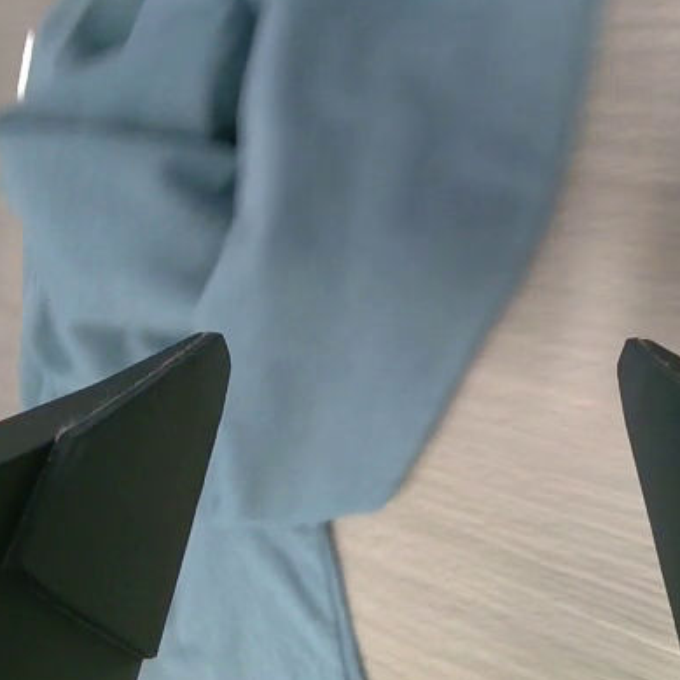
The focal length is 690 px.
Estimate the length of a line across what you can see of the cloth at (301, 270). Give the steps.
True size ≈ 17.7 cm
Endpoints: (27, 270), (523, 270)
Apparent size = 523 − 27 = 496 px
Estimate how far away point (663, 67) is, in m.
0.23
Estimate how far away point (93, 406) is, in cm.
9.9
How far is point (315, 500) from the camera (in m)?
0.28
